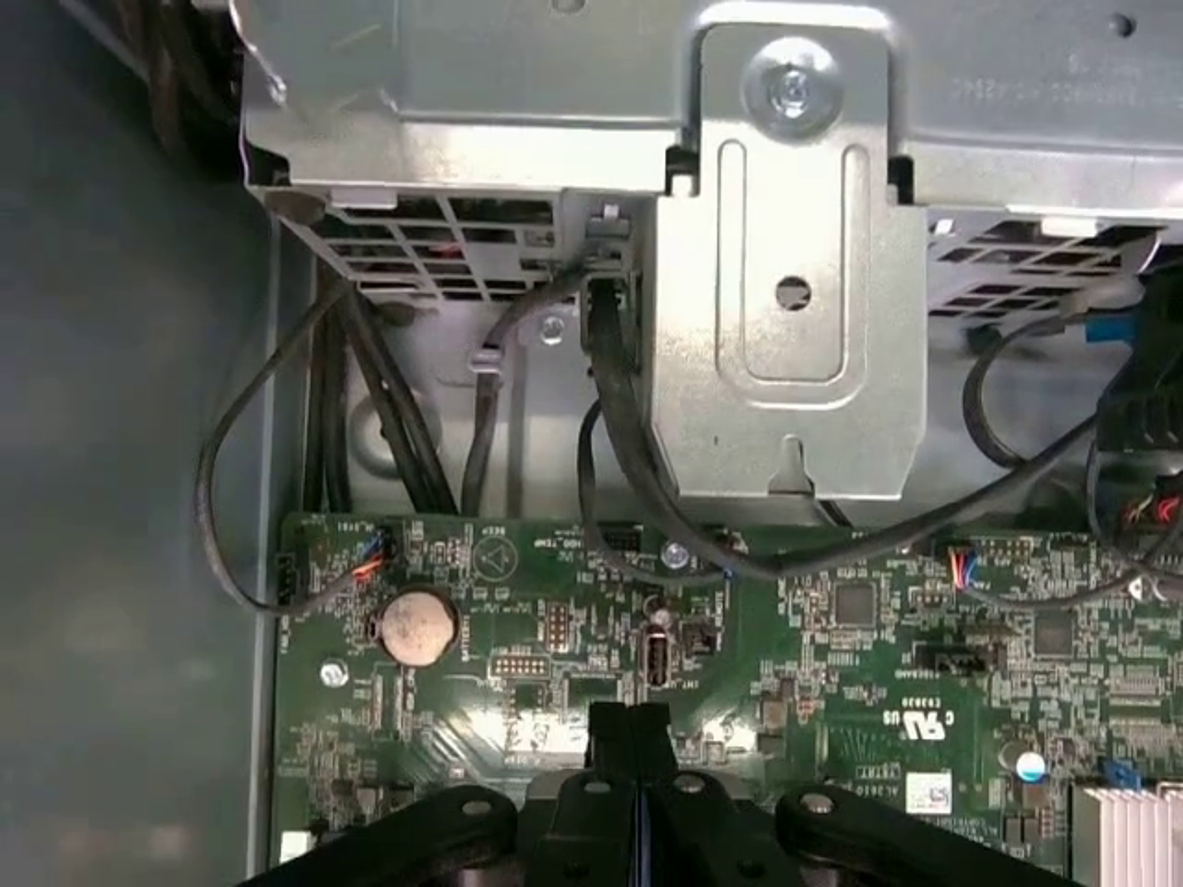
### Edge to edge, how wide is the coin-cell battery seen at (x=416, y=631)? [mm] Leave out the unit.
21

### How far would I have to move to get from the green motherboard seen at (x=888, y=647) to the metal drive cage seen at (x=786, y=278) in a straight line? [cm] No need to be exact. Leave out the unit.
13

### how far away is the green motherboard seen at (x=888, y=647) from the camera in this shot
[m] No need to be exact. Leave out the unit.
0.21

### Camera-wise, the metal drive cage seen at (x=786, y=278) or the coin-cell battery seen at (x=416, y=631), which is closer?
metal drive cage

